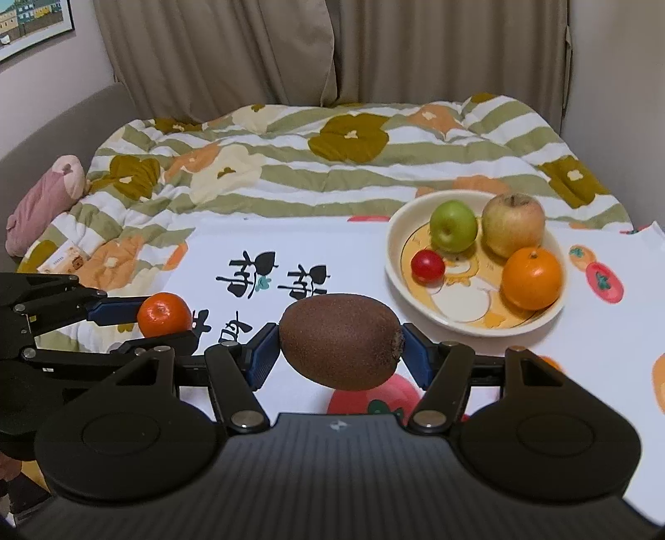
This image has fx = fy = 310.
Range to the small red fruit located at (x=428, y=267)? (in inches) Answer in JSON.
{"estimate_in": 10.9}

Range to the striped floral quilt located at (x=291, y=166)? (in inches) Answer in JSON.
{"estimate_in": 33.8}

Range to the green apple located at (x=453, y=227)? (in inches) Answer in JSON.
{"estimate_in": 11.4}

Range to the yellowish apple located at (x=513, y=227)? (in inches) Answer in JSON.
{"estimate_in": 10.3}

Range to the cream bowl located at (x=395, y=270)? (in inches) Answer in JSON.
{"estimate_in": 11.1}

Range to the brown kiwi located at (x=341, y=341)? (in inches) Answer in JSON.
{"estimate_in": 4.7}

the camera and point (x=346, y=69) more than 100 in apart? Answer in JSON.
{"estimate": false}

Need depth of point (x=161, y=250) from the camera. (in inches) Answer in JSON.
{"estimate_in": 27.7}

